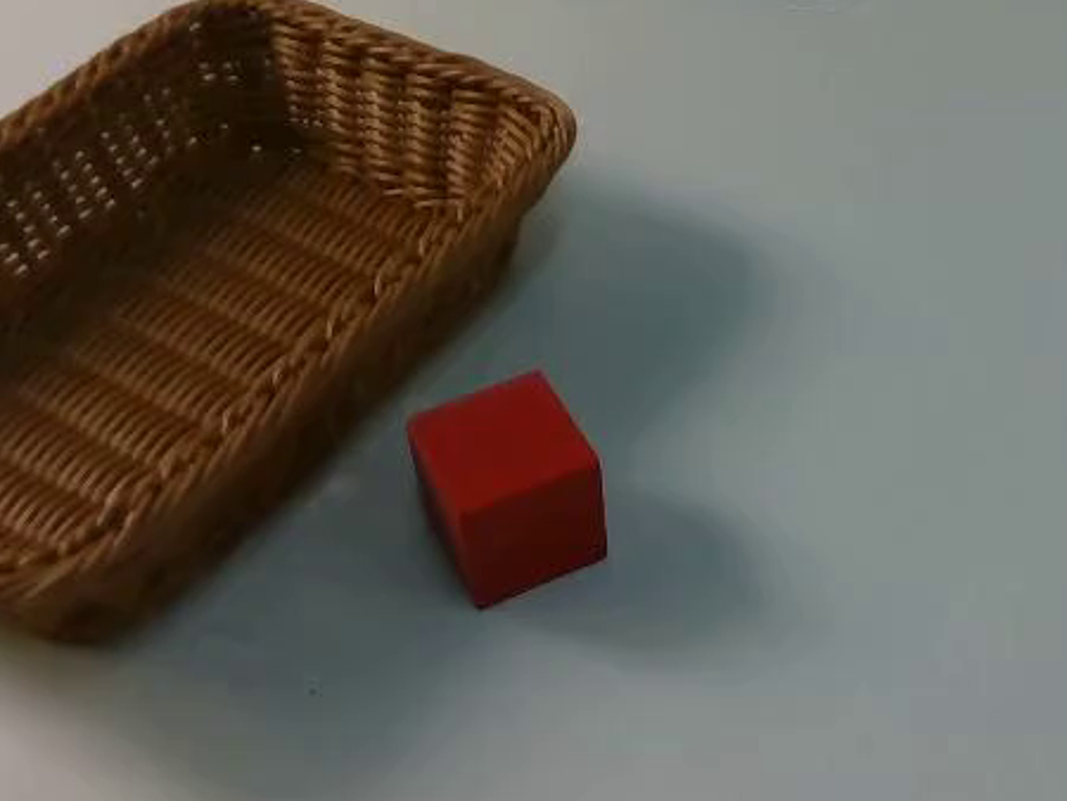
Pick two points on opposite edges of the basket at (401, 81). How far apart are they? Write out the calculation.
Real size ≈ 18.6 cm
Edges: (9, 112), (340, 442)
Size in pixels = √((340 − 9)² + (442 − 112)²) = 467 px
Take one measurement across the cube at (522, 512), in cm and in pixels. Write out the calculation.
Real size ≈ 6.9 cm
Edges: (475, 393), (551, 582)
Size in pixels = √((551 − 475)² + (582 − 393)²) = 204 px
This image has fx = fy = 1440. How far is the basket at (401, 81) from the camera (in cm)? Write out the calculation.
Distance from the camera = focal length × real size / size in pixels = 1440 × 18.6 / 467 = 57.4 cm
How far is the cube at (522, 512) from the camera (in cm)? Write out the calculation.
Distance from the camera = focal length × real size / size in pixels = 1440 × 6.9 / 204 = 48.7 cm
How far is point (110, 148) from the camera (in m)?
0.591
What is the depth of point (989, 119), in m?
0.685
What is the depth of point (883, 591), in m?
0.496
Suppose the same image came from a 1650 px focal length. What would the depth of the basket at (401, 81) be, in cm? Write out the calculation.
Distance from the camera = focal length × real size / size in pixels = 1650 × 18.6 / 467 = 65.7 cm
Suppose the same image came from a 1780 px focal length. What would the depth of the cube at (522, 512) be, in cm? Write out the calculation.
Distance from the camera = focal length × real size / size in pixels = 1780 × 6.9 / 204 = 60.2 cm
